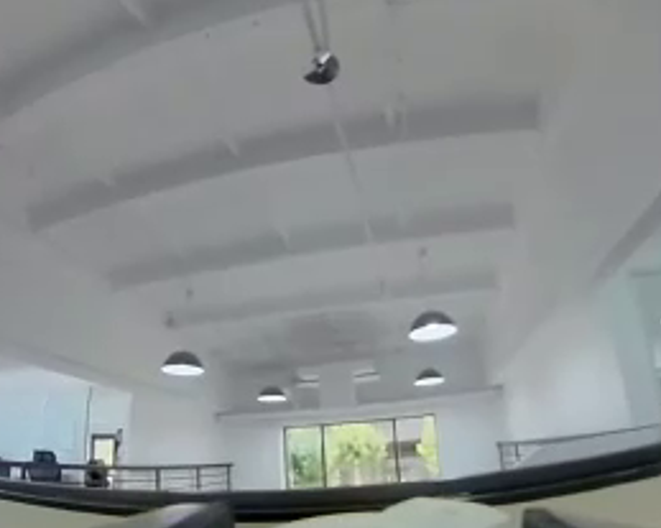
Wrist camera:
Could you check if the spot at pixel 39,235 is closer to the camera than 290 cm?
nope
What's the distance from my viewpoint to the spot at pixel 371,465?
about 538 cm
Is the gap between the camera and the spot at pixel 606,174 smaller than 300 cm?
yep
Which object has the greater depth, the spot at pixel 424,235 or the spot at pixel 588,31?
the spot at pixel 424,235
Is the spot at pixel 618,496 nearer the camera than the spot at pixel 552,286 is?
yep
